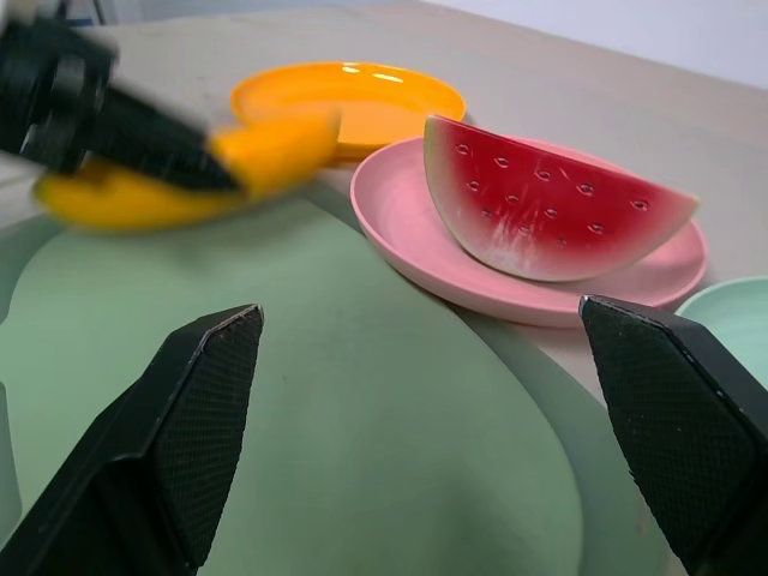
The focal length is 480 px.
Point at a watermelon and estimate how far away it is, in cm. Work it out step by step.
Location: (540, 215)
Edges: (427, 180), (653, 249)
Size in pixels = √((653 − 427)² + (249 − 180)²) = 236 px
Physical size ≈ 11.3 cm
Distance from the camera = focal length × physical size / size in pixels = 480 × 11.3 / 236 = 23.0 cm
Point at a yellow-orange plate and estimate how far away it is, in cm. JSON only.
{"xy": [385, 102], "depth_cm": 43.2}
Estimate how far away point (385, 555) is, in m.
0.14
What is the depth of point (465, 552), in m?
0.14
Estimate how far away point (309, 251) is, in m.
0.25
